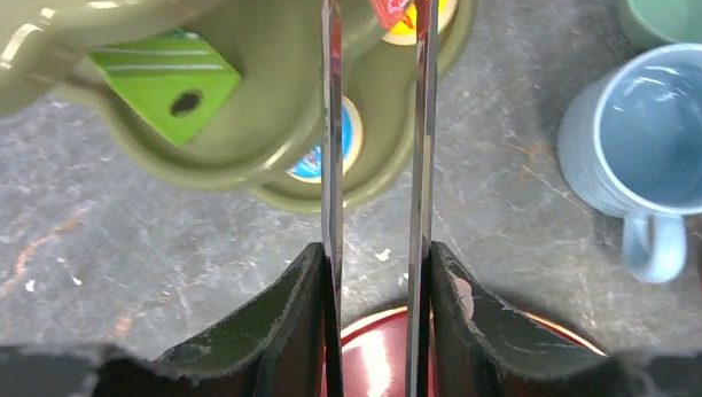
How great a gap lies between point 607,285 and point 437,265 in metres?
0.272

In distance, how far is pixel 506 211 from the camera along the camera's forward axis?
35.2 centimetres

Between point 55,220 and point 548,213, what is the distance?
16.07 inches

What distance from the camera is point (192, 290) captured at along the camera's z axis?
413 millimetres

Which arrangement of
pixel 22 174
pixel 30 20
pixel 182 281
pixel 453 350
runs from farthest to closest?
pixel 22 174 > pixel 182 281 > pixel 30 20 > pixel 453 350

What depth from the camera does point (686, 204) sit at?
0.252 m

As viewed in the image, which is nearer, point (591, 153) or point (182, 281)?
point (591, 153)

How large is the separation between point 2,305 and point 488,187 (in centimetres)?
43.2

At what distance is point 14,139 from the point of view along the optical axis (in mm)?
455

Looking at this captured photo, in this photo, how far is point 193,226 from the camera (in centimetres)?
41.3

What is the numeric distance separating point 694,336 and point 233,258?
0.341 meters

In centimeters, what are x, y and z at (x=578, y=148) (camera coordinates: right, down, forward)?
(13.7, -3.0, 28.9)

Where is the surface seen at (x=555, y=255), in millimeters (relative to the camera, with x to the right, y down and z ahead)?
(146, 40, 344)

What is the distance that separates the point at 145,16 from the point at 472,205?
10.68 inches

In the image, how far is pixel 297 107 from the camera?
239mm

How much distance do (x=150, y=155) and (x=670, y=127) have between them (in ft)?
1.069

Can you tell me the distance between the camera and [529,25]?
34.8cm

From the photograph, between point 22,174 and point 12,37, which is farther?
point 22,174

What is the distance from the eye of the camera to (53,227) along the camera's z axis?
0.445 meters

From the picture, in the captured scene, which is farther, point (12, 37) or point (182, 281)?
point (182, 281)

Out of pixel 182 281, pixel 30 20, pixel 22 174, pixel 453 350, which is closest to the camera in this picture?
pixel 453 350

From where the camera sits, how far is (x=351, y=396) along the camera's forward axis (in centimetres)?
37.4

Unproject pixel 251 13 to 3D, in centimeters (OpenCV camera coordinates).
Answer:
(-4.8, -9.0, 24.3)
